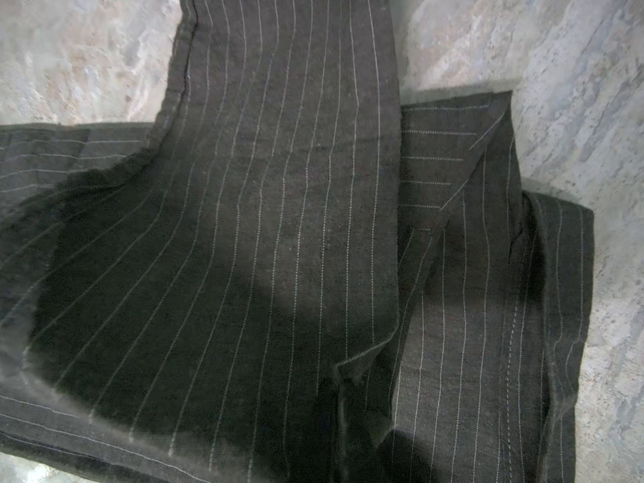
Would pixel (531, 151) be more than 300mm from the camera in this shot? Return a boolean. false
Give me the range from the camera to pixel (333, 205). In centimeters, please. 15cm
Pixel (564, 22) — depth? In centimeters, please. 14cm
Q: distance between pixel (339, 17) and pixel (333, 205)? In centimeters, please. 11cm
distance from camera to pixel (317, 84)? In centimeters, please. 17cm
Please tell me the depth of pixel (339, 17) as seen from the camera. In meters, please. 0.16m
